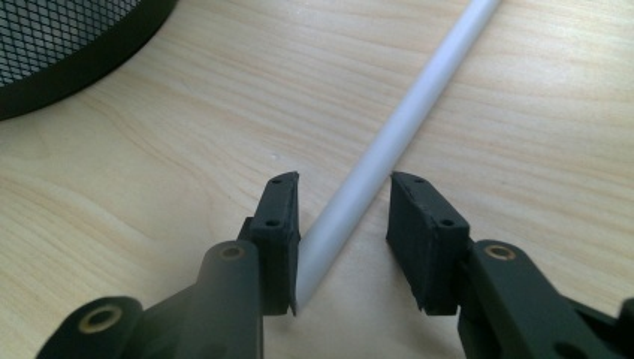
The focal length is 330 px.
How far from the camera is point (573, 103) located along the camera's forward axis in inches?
5.17

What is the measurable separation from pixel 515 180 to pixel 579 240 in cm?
2.7

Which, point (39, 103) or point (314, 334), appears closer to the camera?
point (314, 334)

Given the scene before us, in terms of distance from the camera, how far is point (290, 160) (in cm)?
13.1

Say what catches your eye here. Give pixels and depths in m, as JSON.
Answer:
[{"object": "white tube", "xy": [388, 141], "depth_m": 0.126}]

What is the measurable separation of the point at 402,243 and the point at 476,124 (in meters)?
0.072

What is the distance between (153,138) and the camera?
0.142 metres

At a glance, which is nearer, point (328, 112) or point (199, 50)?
point (328, 112)

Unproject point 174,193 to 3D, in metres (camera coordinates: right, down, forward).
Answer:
(-0.056, 0.005, 0.129)

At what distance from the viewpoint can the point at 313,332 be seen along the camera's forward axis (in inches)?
4.00

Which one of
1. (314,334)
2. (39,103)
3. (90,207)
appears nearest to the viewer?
(314,334)

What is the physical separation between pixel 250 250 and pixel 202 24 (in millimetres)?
153

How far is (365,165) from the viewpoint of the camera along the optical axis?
12.3 centimetres

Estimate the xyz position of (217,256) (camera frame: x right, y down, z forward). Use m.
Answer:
(-0.020, 0.016, 0.067)

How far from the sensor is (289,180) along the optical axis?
0.093 m

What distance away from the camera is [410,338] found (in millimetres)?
99

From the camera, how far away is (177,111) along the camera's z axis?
0.486ft

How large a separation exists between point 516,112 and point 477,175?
0.035 metres
